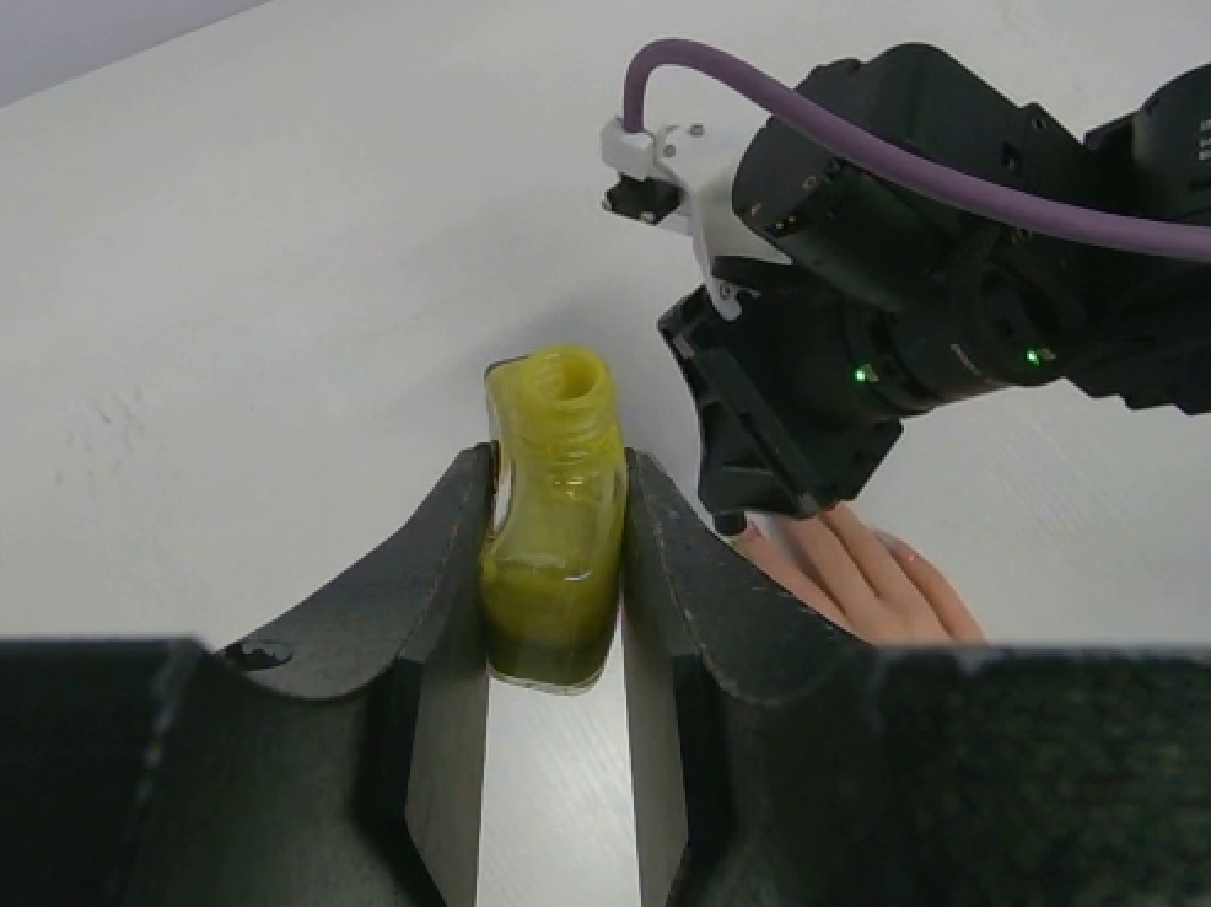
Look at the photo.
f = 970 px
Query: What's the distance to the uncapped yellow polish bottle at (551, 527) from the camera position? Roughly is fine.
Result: Approximately 5 in.
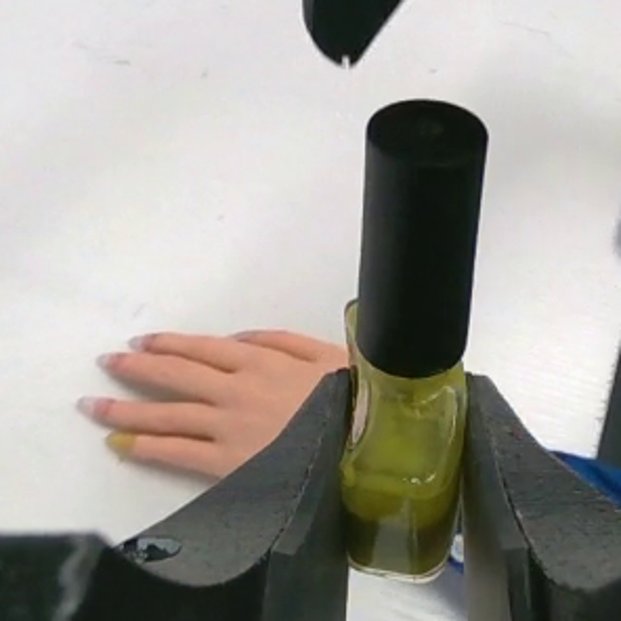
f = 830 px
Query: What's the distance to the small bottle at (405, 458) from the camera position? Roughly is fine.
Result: Approximately 5 in.
